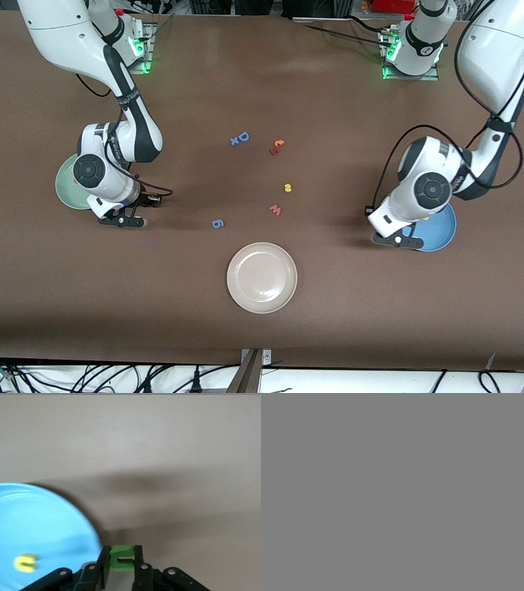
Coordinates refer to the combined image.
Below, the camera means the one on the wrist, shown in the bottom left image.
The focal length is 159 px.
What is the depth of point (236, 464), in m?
0.189
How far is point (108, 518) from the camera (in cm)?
20.5
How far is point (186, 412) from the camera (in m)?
0.178
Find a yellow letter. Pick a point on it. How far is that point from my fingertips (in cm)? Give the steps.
Where the fingertips would meet: at (122, 554), depth ≈ 16.4 cm
Yellow letter: at (25, 563), depth ≈ 21.2 cm
Forward = object depth - fingertip depth = 21.2 - 16.4 = 4.8 cm
Right of the fingertips ≈ -13.3 cm
Down from the fingertips ≈ 3.1 cm
Total distance = √(forward² + right² + down²) = √(4.8² + (-13.3)² + 3.1²) = 14.5 cm
